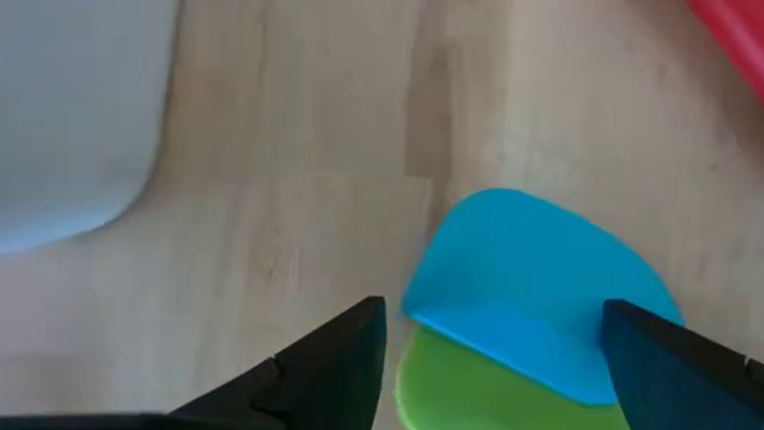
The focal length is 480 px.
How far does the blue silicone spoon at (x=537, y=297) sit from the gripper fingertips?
approx 1.0 cm
